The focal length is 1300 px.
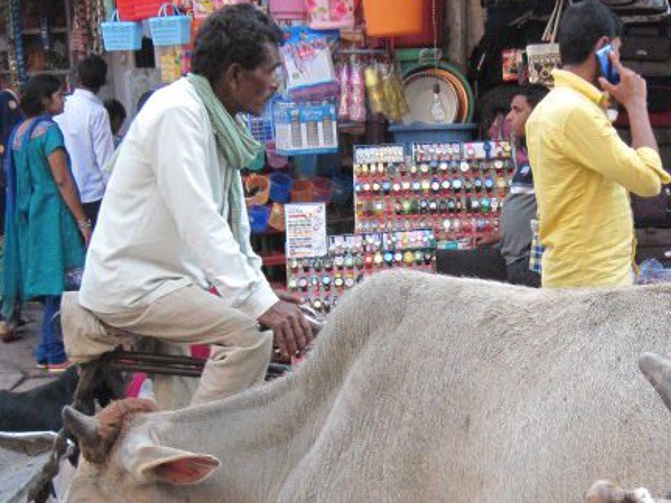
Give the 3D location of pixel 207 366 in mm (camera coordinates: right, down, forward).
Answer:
(-445, 404, 4628)

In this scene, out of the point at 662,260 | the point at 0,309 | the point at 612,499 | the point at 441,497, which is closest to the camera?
the point at 612,499

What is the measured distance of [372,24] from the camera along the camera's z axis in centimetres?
884

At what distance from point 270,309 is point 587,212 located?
4.16 ft

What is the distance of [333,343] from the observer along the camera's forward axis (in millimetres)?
3588

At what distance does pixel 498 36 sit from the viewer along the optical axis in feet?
30.0

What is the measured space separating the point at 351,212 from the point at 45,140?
2.29 meters

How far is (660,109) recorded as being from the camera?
8.78 m

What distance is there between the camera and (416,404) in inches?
128

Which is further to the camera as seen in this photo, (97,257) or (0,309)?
(0,309)

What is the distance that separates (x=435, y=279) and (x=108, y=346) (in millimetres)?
1765

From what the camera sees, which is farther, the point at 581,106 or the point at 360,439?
the point at 581,106

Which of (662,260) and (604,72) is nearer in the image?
(604,72)

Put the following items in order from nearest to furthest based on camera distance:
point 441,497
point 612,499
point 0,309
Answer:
point 612,499 → point 441,497 → point 0,309

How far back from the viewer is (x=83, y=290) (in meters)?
4.89

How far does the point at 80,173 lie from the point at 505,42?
3.15 meters

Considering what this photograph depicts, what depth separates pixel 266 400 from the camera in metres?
3.72

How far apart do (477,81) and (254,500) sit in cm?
619

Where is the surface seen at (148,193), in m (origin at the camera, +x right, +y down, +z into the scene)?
(-0.67, -0.21, 4.78)

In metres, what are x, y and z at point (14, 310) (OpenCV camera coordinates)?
(-2.40, 0.44, 10.06)

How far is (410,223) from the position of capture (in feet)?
30.1

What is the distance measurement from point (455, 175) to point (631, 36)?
61.0 inches

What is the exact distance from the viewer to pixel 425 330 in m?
3.38
